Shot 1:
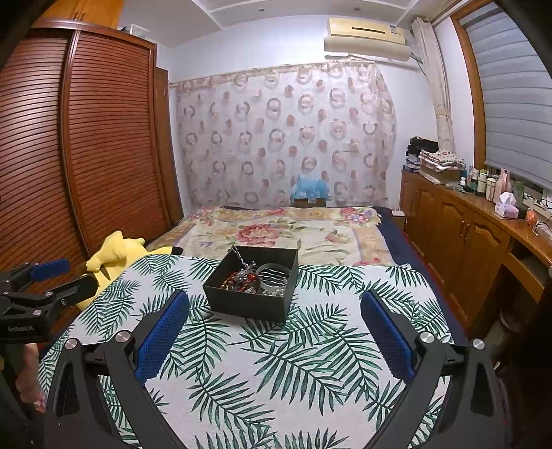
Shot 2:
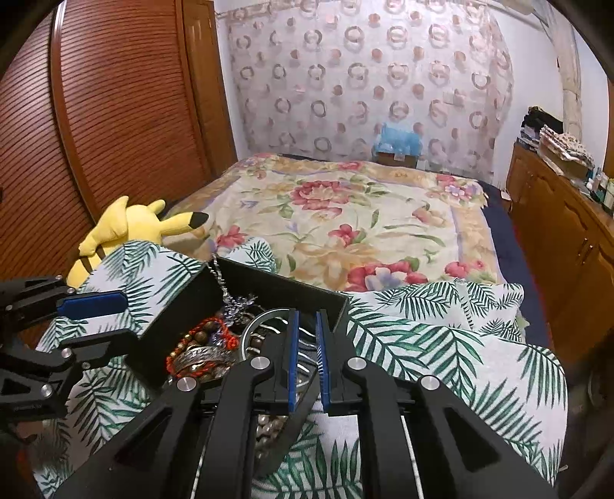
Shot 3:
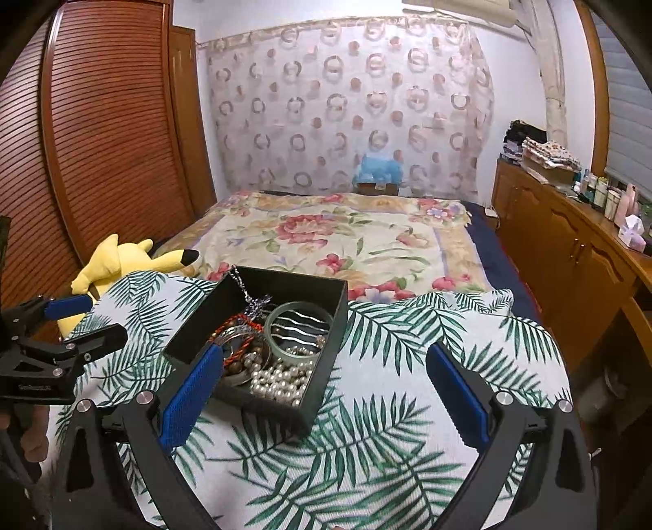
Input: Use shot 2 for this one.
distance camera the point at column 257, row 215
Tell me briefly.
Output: Close to 0.88 m.
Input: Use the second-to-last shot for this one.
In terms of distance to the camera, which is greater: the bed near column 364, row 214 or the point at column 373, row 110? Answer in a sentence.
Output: The point at column 373, row 110 is the more distant one.
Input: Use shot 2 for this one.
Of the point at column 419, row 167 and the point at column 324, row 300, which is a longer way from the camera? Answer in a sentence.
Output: The point at column 419, row 167 lies farther out.
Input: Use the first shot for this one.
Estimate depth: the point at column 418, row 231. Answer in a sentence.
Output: Its depth is about 1.58 m.
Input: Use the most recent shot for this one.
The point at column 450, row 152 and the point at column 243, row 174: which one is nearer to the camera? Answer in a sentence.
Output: The point at column 450, row 152 sits closer.
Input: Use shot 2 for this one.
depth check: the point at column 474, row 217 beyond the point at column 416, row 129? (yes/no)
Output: no
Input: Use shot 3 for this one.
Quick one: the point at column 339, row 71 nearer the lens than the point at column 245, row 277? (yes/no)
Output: no
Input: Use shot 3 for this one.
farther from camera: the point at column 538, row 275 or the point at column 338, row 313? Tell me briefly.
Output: the point at column 538, row 275
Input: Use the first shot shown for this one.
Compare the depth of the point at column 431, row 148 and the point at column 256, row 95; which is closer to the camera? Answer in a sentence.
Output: It's the point at column 431, row 148.
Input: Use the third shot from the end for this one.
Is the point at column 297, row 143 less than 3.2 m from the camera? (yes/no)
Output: yes
